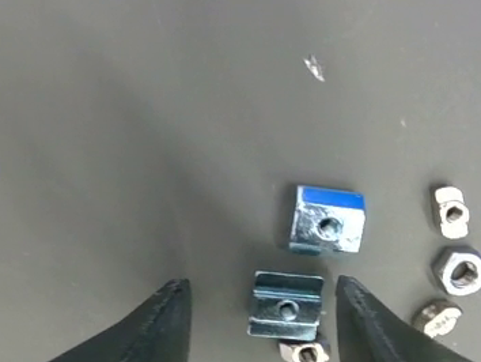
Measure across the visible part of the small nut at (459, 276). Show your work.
Physical size ≈ 1.4 cm
Endpoints: (459, 248), (459, 295)
Size in the image = 295 − 248 = 47 px
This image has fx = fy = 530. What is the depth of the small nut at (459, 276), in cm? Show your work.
Distance from the camera = focal length × physical size ÷ size in the image = 530 × 1.4 ÷ 47 = 15.8 cm
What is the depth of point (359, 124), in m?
0.14
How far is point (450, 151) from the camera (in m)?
0.15
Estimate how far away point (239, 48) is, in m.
0.14
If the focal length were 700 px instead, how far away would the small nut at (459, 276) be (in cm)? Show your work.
Distance from the camera = focal length × physical size ÷ size in the image = 700 × 1.4 ÷ 47 = 20.9 cm
